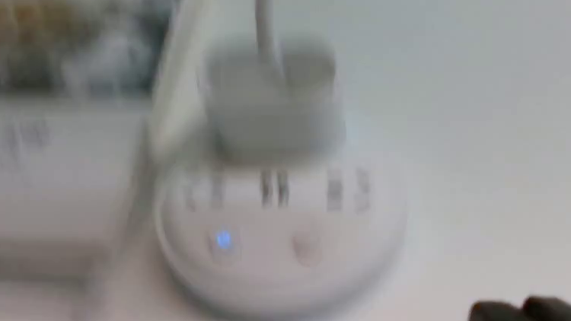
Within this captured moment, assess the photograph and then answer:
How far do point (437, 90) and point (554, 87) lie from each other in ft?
0.218

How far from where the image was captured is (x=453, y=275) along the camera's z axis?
0.359 m

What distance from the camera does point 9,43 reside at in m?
0.466

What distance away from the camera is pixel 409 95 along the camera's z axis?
1.408 feet

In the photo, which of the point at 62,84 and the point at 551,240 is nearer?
the point at 551,240

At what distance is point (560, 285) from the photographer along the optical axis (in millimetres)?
350

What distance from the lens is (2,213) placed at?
0.380 m

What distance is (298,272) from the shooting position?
1.116 feet

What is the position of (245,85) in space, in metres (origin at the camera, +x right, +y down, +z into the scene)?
(-0.021, -0.039, 0.358)

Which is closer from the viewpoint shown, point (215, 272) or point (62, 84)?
point (215, 272)

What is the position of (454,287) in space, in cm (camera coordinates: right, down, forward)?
(8.6, 6.5, 35.5)

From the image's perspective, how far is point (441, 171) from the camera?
1.295 ft

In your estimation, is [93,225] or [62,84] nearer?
[93,225]

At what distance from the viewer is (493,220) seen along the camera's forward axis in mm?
373

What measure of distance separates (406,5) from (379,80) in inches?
2.74

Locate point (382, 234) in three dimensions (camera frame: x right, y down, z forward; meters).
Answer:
(0.048, 0.037, 0.347)

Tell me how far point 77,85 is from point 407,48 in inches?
8.41

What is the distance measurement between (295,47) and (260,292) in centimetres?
12.6

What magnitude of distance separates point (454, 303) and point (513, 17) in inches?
8.00

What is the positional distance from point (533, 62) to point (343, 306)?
198 millimetres

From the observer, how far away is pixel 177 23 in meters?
0.461
